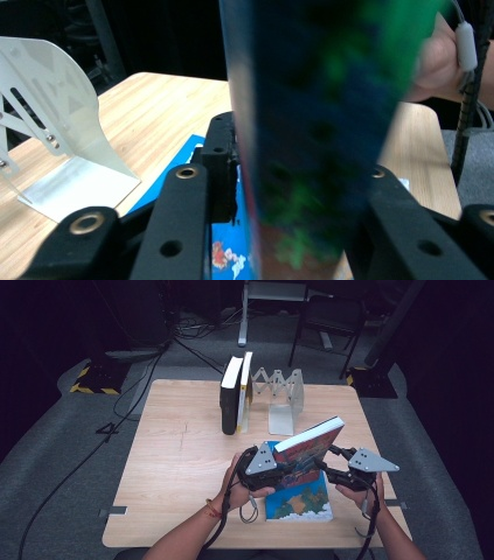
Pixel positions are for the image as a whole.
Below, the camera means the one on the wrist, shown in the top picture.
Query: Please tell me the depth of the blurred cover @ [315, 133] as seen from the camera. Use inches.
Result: approx. 2.0 in
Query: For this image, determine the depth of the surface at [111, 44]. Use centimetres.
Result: approx. 126.3 cm
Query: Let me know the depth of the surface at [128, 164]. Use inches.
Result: approx. 13.6 in
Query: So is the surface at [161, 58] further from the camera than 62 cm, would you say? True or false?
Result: true
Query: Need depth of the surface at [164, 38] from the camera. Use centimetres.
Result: approx. 128.1 cm
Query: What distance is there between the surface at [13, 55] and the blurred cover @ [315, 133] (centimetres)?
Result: approx. 35.0 cm
